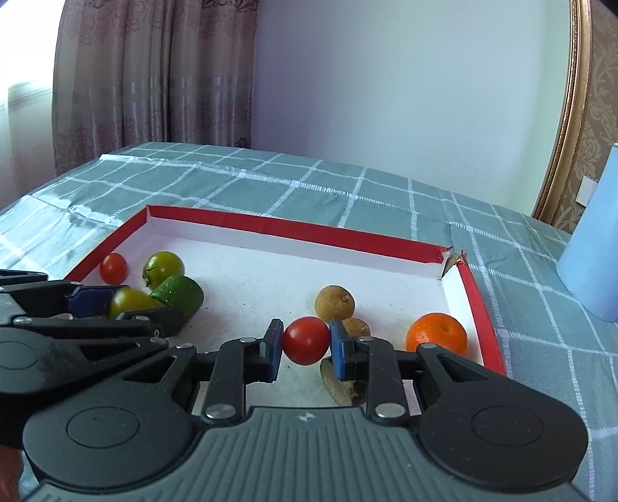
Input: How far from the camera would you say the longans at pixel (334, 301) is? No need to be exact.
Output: Looks like 20 cm.
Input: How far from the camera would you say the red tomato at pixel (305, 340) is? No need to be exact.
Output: Looks like 12 cm.
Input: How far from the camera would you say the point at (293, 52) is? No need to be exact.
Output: Looks like 98 cm.
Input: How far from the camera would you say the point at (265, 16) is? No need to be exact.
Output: Looks like 93 cm.
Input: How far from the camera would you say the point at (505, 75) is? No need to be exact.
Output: Looks like 64 cm.
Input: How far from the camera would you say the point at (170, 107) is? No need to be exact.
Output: Looks like 88 cm.
